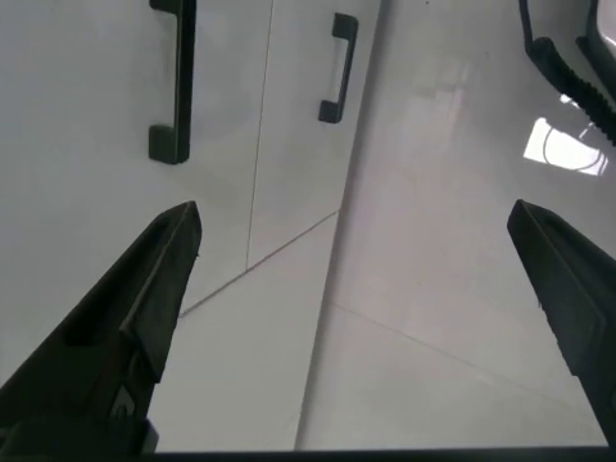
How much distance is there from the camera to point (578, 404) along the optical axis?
574 millimetres

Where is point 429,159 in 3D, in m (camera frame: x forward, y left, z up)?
(0.575, -0.167, 0.099)

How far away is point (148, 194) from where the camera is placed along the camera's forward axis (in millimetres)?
253

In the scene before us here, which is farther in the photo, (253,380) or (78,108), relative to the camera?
(253,380)

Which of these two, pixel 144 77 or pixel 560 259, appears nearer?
pixel 560 259

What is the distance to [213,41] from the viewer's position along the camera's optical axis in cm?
25.8

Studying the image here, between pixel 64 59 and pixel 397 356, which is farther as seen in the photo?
pixel 397 356

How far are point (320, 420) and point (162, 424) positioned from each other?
1.742ft

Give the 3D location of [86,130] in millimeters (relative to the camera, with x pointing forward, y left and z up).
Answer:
(207, 109, 49)

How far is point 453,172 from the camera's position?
563mm

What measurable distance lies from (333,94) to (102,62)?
24.6 centimetres

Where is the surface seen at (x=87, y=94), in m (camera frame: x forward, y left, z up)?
(0.201, 0.105, 0.065)

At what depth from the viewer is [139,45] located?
0.216 meters

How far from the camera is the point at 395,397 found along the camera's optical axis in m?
0.704

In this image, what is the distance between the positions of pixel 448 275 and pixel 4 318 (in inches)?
20.84

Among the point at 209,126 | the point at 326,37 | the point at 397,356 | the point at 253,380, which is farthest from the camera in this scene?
the point at 397,356

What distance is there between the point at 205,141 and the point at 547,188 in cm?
43.7

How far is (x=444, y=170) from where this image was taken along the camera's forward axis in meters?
0.568

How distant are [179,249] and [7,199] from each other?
0.409 feet

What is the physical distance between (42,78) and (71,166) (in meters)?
0.042

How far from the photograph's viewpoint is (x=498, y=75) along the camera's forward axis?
50.7 centimetres

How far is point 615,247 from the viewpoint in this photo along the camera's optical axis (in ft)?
1.658

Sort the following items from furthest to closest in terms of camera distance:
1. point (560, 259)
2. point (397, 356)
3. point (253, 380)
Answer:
point (397, 356) → point (253, 380) → point (560, 259)
